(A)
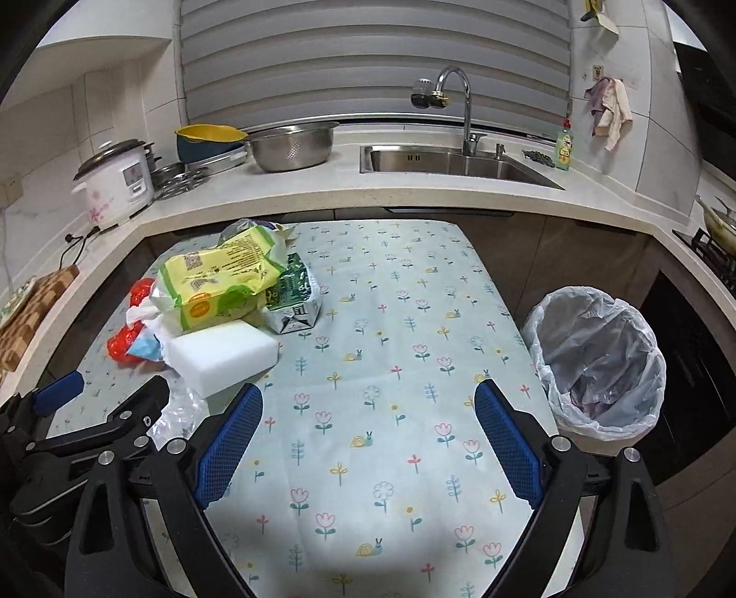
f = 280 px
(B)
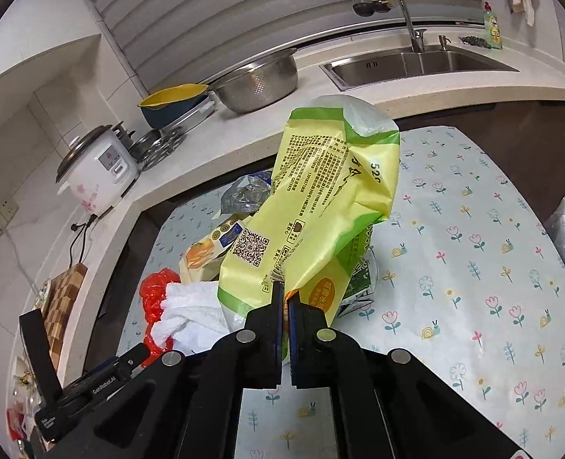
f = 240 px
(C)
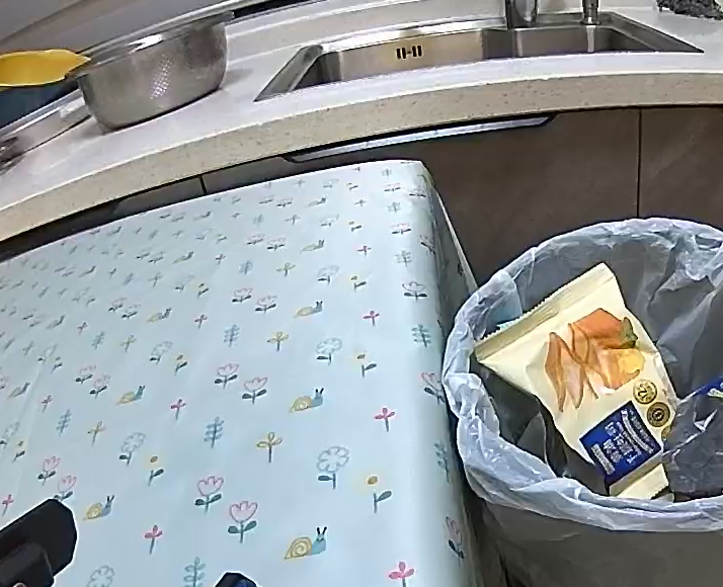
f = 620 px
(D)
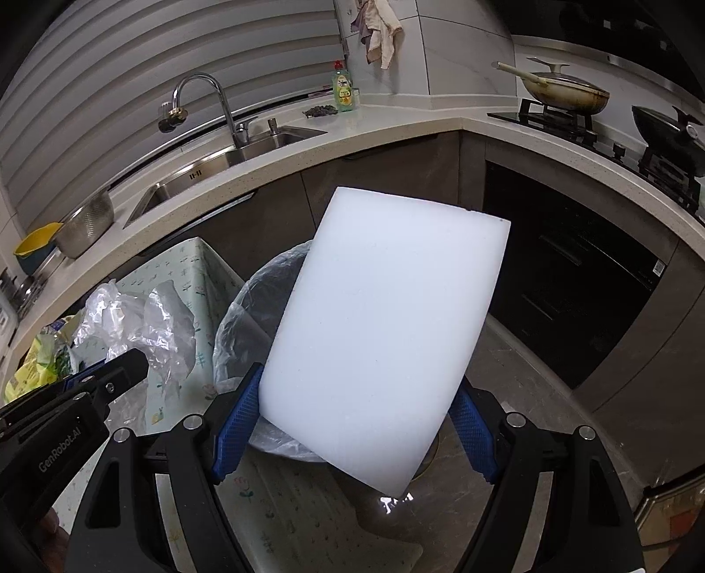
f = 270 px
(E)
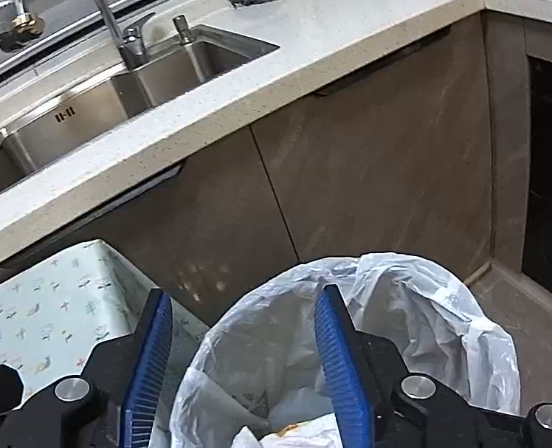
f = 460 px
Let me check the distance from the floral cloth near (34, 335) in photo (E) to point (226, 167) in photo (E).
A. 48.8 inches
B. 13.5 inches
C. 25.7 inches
B.
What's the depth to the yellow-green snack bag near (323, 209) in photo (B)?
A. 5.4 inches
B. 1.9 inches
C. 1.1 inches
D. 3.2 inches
A.
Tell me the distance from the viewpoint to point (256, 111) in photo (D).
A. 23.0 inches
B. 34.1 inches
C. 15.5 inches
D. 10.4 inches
B.
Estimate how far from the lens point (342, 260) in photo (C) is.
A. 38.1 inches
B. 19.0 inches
B.
